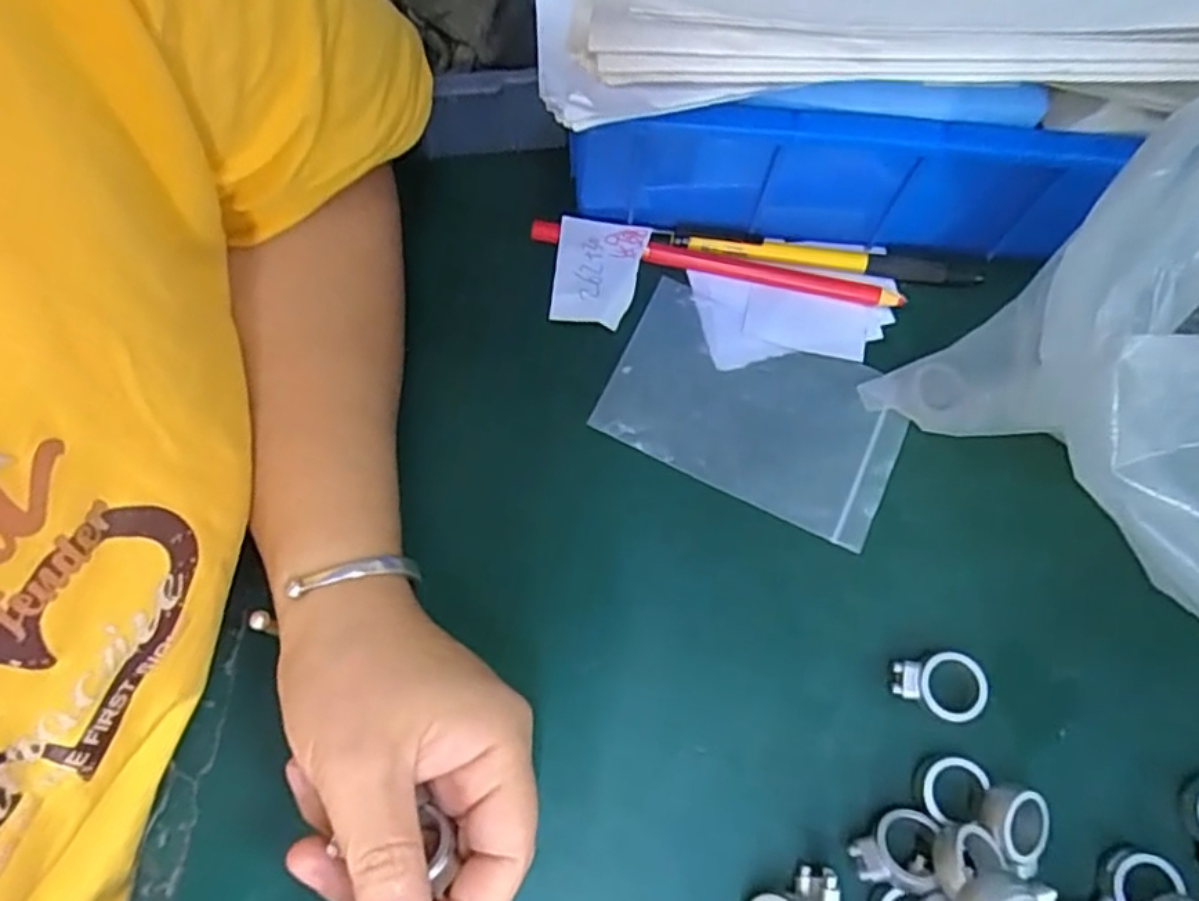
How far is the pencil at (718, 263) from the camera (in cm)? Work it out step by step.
Edge pixels: (530, 229), (905, 301)
Actual size across the line of sight ≈ 17.6 cm
Apparent size = √((905 − 530)² + (301 − 229)²) = 382 px
Focal length ≈ 770 px
Depth = focal length × actual size ÷ apparent size = 770 × 17.6 ÷ 382 = 35.5 cm
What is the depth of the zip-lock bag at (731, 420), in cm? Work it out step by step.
Edge pixels: (621, 353), (889, 477)
Actual size across the line of sight ≈ 12.9 cm
Apparent size = √((889 − 621)² + (477 − 353)²) = 295 px
Depth = focal length × actual size ÷ apparent size = 770 × 12.9 ÷ 295 = 33.7 cm
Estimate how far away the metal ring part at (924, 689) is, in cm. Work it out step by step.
Edge pixels: (892, 660), (985, 708)
Actual size across the line of sight ≈ 4.1 cm
Apparent size = √((985 − 892)² + (708 − 660)²) = 105 px
Depth = focal length × actual size ÷ apparent size = 770 × 4.1 ÷ 105 = 30.1 cm
